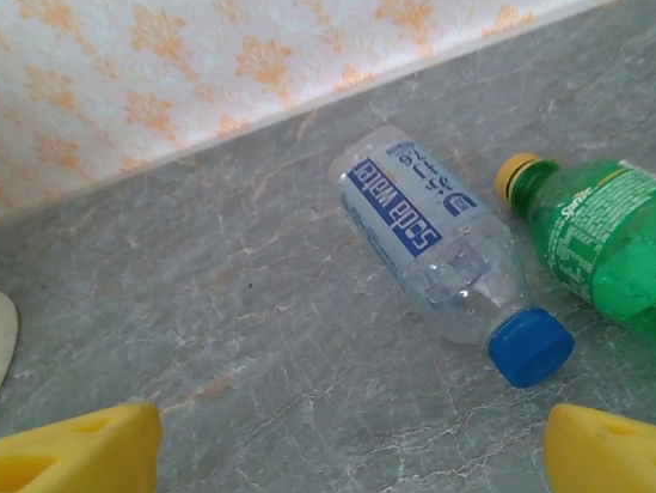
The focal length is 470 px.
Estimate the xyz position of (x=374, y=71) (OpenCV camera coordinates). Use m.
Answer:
(0.043, -0.162, 0.431)

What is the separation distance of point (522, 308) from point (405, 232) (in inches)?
2.49

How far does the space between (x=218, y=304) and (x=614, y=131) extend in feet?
0.92

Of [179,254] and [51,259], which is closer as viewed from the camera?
[179,254]

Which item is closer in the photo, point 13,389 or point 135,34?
point 13,389

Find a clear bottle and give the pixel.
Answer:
(437, 236)

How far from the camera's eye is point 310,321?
0.29 metres

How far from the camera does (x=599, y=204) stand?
0.18 meters

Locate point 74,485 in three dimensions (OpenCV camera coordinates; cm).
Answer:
(-3.6, 3.4, 6.8)

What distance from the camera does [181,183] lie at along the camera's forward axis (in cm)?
45.8

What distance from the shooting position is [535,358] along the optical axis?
0.18 metres

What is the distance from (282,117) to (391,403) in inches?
11.78

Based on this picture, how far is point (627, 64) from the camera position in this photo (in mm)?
287

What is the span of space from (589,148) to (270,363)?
0.755ft

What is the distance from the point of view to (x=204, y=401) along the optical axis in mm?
298

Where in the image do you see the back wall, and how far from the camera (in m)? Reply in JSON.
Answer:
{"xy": [145, 52], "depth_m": 0.441}

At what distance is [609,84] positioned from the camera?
0.28 metres

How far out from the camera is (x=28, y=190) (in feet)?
2.00

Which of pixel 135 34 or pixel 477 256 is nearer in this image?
pixel 477 256

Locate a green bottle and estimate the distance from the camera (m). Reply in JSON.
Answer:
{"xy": [635, 248], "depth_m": 0.166}
